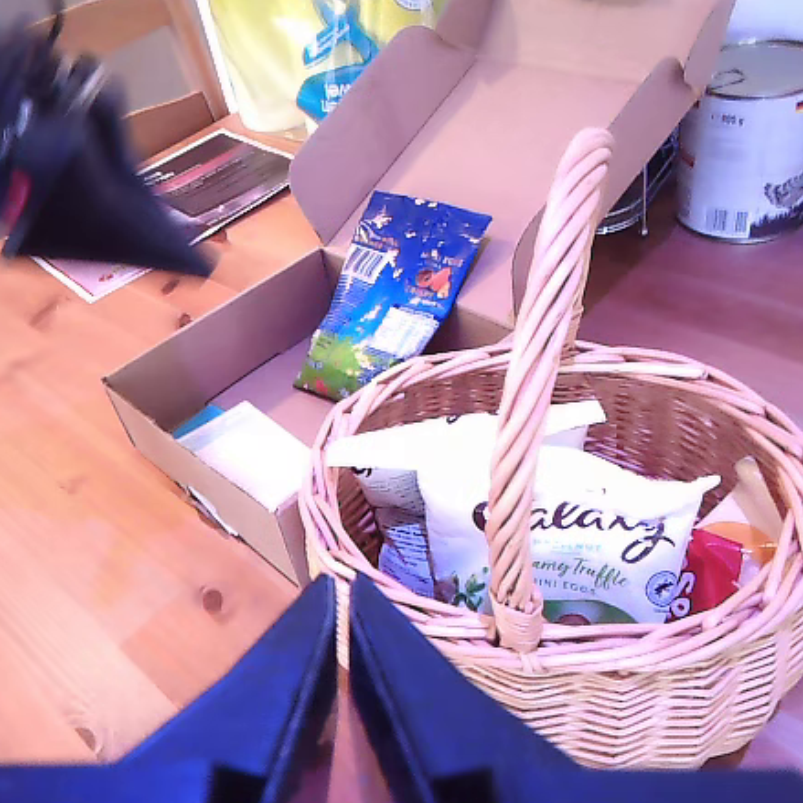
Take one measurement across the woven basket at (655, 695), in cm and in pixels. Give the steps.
Physical span ~ 20.8 cm
Edge pixels: (428, 357), (793, 685)
Span in the image = sqrt((793 - 428)**2 + (685 - 357)**2) = 491 px
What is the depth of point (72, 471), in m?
0.58
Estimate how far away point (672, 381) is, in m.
0.37
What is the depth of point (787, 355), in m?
0.53
